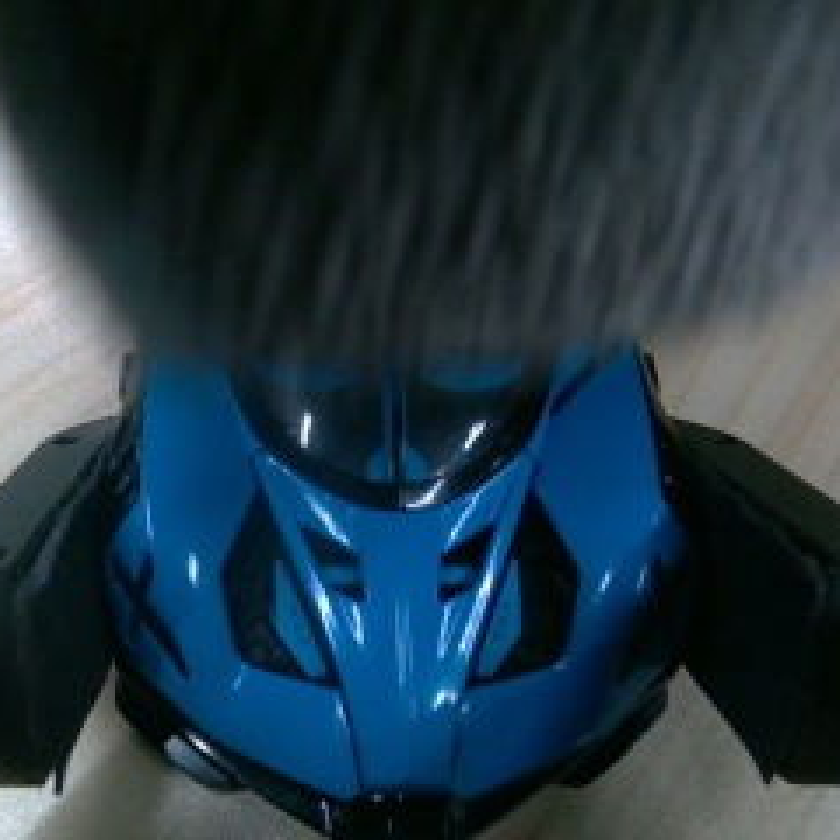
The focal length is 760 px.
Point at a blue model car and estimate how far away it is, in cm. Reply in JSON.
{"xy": [400, 558], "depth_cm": 7.1}
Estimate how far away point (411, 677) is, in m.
0.069
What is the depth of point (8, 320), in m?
0.128
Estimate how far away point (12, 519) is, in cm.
7.0
